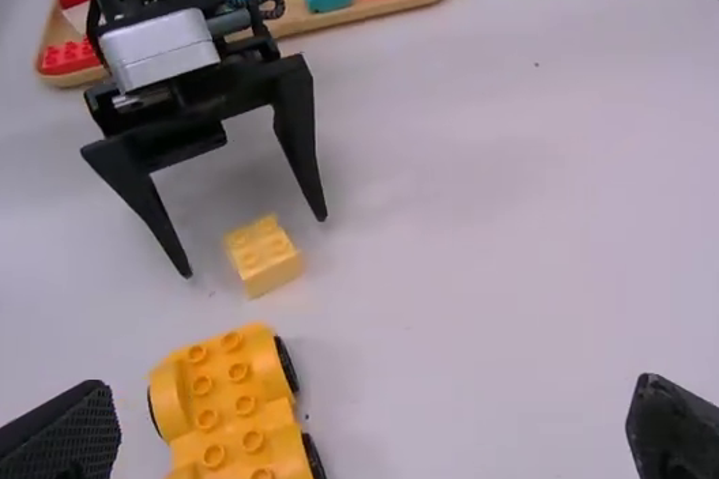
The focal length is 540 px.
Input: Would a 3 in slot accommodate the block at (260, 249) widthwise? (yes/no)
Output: yes
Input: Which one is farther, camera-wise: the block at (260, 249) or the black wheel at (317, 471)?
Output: block
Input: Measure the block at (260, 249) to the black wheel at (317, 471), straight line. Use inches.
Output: 4.7
